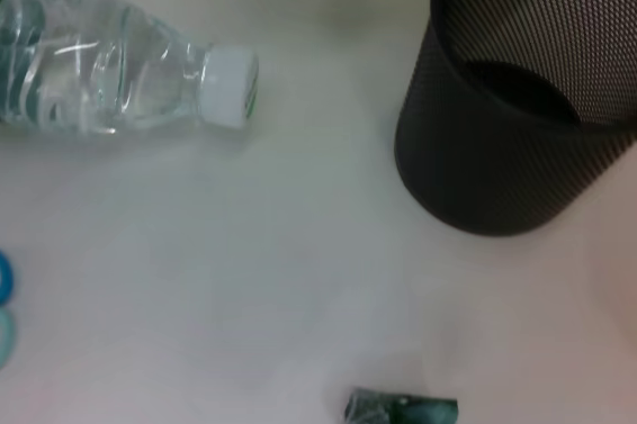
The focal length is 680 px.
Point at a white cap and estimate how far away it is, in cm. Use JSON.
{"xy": [227, 95], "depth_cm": 26.6}
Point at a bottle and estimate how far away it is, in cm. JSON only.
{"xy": [41, 55], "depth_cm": 25.9}
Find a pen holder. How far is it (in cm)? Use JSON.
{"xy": [513, 70], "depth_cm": 29.1}
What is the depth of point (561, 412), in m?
0.252
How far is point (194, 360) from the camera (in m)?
0.263
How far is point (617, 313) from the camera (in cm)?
26.6
